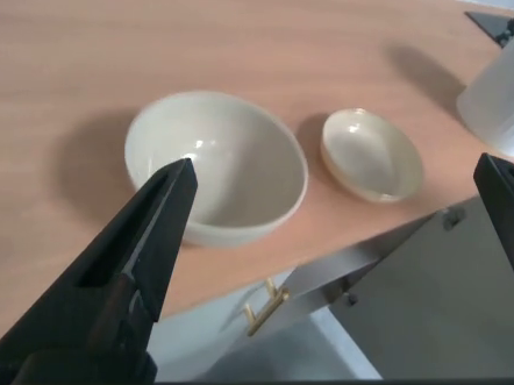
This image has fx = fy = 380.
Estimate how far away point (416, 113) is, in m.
0.554
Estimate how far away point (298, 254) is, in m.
0.315
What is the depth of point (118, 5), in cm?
44.2
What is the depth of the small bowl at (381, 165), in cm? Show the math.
Physical size ≈ 12.8 cm
Edges: (324, 124), (416, 191)
Size in the image = sqrt((416 - 324)^2 + (191 - 124)^2) = 114 px
Depth = focal length * physical size / size in the image = 380 * 12.8 / 114 = 42.7 cm
